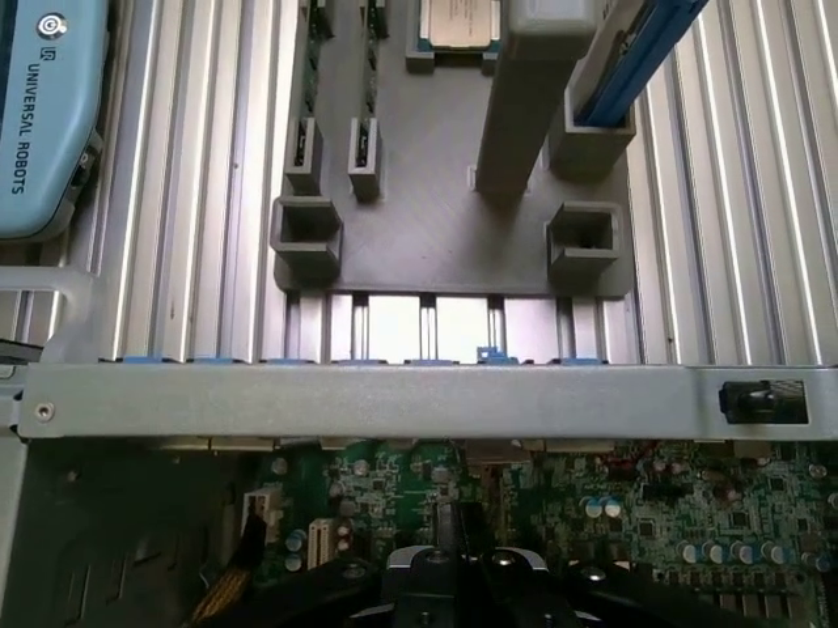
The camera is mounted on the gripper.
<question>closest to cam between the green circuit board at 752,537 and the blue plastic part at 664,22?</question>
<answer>the blue plastic part</answer>
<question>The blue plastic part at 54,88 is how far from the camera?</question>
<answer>28.9 cm</answer>
